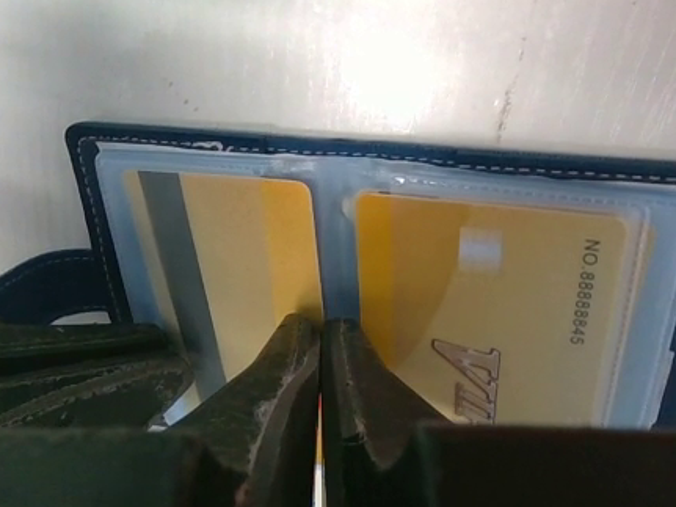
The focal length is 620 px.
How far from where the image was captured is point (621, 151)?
121 millimetres

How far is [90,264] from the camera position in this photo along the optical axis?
0.583 feet

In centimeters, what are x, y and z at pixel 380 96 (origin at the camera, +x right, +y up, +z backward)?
(0.9, 3.3, -13.1)

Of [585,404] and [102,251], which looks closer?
[585,404]

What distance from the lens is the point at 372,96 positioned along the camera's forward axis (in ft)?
0.432

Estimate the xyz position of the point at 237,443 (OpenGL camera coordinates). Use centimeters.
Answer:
(-1.2, -2.3, -7.3)

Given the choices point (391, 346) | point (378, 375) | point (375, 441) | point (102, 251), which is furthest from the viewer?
point (102, 251)

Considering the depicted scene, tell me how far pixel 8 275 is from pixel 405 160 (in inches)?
4.45

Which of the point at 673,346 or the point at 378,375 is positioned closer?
the point at 378,375

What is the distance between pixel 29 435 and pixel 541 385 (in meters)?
0.127

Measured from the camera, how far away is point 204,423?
0.081 m

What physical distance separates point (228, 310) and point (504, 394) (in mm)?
73

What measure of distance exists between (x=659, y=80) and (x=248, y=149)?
0.281 feet

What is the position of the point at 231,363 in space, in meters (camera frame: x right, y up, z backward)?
(-0.030, -0.031, -0.172)

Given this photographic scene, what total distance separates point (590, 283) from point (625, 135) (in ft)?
0.099

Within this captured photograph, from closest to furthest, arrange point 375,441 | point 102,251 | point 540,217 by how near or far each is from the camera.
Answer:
point 375,441 → point 540,217 → point 102,251

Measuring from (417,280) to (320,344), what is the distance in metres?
0.027

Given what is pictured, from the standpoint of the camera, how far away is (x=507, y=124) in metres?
0.125

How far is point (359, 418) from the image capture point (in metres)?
0.083

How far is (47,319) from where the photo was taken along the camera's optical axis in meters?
0.177

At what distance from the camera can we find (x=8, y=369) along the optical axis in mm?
141

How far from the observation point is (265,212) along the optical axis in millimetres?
145

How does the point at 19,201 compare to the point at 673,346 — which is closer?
the point at 673,346
